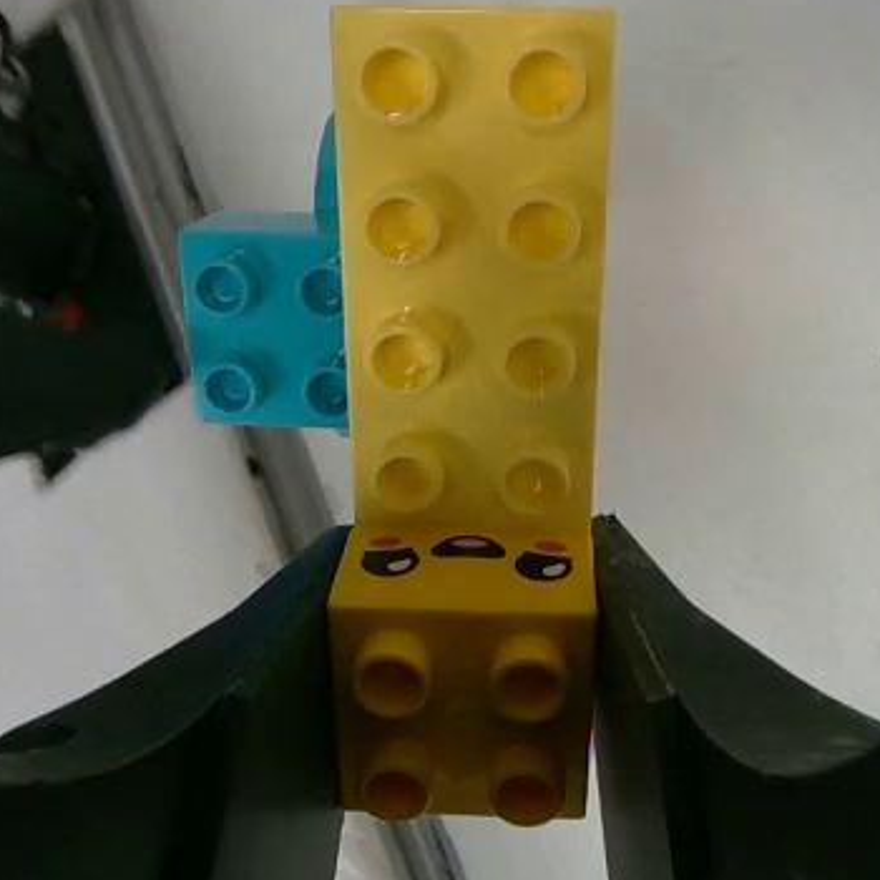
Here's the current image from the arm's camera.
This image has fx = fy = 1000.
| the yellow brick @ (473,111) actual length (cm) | 6 |
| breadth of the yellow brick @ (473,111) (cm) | 3 |
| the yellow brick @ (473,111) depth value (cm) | 12 |
